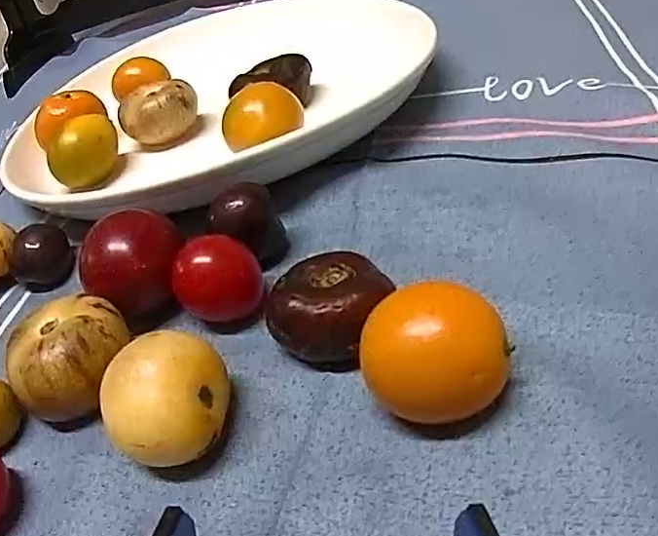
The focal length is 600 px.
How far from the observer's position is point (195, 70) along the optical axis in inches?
15.87

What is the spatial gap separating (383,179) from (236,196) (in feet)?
0.213

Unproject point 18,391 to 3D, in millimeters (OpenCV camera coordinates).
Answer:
(-101, 37, 173)

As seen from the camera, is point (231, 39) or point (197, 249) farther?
point (231, 39)

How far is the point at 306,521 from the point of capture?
14.0cm

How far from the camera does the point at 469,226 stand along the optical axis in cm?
21.6

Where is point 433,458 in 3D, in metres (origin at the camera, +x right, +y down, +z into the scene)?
(0.027, 0.049, 0.148)

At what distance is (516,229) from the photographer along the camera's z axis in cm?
21.0

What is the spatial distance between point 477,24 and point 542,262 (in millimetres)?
249

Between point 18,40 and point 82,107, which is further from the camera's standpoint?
point 18,40

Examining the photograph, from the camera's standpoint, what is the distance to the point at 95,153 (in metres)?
0.290

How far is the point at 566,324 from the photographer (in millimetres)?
173

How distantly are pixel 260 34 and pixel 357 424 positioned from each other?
0.330 m

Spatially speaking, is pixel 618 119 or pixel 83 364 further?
pixel 618 119

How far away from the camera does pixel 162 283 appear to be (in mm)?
204

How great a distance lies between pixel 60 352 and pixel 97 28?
611 millimetres

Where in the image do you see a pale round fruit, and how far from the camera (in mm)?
(164, 398), 148 mm

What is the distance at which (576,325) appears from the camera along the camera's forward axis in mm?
172

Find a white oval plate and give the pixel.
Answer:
(393, 55)
